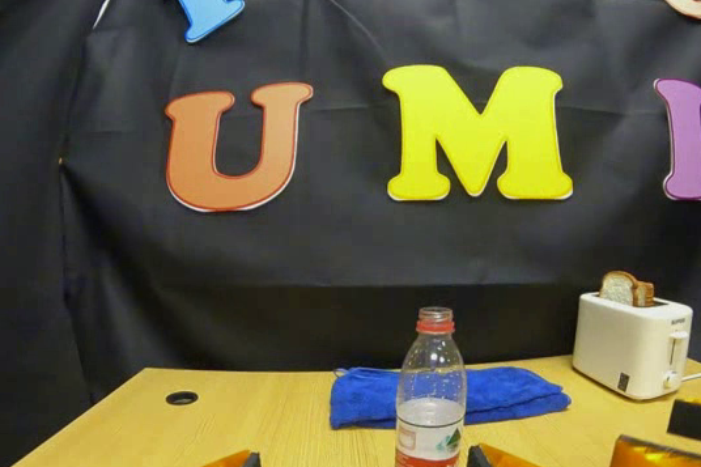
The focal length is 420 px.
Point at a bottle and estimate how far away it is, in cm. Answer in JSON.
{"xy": [433, 366], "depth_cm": 29.7}
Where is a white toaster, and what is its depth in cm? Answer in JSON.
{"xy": [631, 338], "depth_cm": 51.7}
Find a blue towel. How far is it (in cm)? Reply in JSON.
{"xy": [509, 393], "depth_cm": 54.4}
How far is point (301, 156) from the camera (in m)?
0.673
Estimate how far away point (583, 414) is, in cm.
48.8
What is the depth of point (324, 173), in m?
0.674
